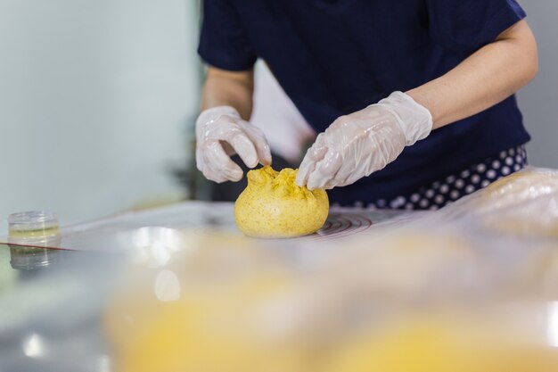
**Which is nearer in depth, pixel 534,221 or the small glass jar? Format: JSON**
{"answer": "pixel 534,221"}

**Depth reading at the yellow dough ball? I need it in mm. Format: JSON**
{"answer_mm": 1139}

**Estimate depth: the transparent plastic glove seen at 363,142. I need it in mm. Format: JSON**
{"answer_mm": 1162}

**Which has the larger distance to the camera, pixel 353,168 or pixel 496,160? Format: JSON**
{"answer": "pixel 496,160"}

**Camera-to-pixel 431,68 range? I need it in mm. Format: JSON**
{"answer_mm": 1381}

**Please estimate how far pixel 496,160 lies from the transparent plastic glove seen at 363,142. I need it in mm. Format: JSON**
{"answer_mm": 339}

